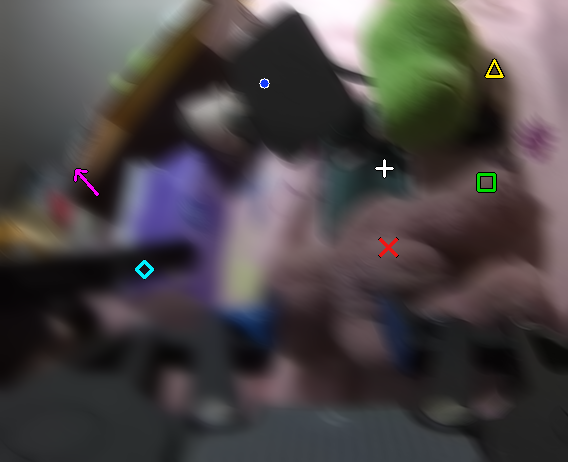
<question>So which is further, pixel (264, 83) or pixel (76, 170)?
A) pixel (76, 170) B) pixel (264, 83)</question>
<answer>A</answer>
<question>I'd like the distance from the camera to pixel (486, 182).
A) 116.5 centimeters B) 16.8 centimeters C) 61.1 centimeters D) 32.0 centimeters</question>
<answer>B</answer>
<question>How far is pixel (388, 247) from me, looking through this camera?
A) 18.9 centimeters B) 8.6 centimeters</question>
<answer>A</answer>
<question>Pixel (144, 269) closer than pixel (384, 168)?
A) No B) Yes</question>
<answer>B</answer>
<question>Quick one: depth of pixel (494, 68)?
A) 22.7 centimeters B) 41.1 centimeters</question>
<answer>A</answer>
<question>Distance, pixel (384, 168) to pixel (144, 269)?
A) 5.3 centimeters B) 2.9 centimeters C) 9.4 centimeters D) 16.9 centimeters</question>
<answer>D</answer>
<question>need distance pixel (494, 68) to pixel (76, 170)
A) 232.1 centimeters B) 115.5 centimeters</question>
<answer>B</answer>
